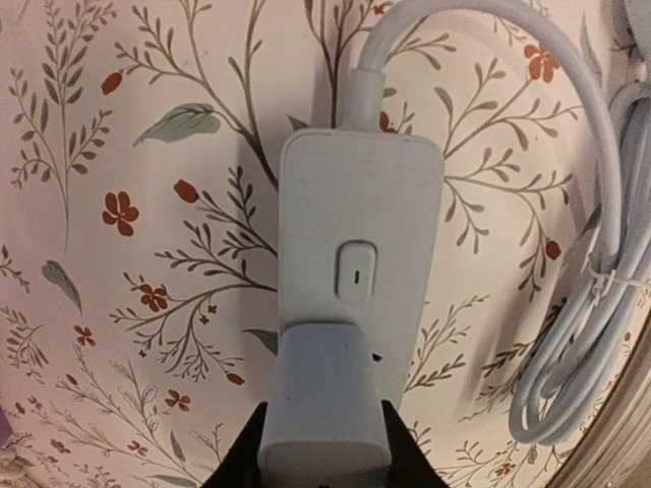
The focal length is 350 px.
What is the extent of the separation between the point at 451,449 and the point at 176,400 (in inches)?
6.03

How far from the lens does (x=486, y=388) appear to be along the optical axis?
0.493 feet

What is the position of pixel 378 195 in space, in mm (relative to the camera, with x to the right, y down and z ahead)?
(14, -11, 88)

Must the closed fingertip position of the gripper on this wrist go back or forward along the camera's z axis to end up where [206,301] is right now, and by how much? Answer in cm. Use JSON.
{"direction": "forward", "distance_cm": 3.5}

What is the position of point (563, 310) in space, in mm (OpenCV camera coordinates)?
(109, 32, 129)

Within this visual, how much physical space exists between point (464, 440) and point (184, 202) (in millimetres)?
188

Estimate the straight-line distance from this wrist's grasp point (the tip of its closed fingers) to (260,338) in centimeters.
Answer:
5.0

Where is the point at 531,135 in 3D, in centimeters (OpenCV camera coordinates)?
(7.8, -3.9, 11.0)

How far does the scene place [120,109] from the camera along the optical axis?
0.334 ft

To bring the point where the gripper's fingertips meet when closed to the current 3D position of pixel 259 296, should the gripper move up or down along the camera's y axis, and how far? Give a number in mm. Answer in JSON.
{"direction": "up", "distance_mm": 31}

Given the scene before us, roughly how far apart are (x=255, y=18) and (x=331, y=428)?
11.6 cm

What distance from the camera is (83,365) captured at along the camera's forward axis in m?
0.138

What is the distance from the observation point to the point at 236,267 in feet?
0.404

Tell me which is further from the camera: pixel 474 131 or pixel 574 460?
pixel 574 460

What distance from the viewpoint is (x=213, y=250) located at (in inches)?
4.74

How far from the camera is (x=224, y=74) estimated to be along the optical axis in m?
0.101

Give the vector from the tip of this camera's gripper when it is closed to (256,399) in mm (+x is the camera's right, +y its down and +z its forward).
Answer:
(-31, 20, 53)

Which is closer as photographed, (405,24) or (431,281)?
(405,24)

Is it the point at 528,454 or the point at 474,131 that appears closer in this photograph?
the point at 474,131

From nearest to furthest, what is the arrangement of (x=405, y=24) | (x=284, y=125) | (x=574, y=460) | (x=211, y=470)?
(x=405, y=24) → (x=284, y=125) → (x=211, y=470) → (x=574, y=460)

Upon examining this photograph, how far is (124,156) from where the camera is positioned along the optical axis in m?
0.108

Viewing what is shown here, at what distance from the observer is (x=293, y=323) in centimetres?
10.0

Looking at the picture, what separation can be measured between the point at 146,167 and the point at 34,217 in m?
0.064

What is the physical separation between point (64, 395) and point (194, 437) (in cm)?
8.2

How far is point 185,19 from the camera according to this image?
9.3 cm

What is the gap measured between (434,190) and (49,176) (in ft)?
0.463

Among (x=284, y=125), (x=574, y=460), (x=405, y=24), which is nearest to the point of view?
(x=405, y=24)
